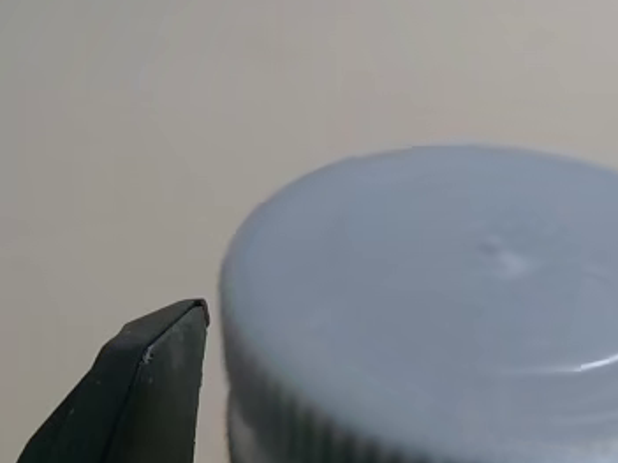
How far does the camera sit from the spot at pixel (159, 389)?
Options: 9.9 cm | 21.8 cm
9.9 cm

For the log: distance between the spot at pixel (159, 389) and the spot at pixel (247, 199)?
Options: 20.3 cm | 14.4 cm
20.3 cm

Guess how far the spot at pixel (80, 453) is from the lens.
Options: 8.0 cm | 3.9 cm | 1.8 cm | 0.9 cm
8.0 cm

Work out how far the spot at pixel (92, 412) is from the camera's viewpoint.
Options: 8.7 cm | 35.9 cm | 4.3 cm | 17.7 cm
8.7 cm

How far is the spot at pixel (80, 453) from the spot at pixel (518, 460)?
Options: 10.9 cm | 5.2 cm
5.2 cm

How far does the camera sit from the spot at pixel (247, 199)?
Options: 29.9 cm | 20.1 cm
29.9 cm

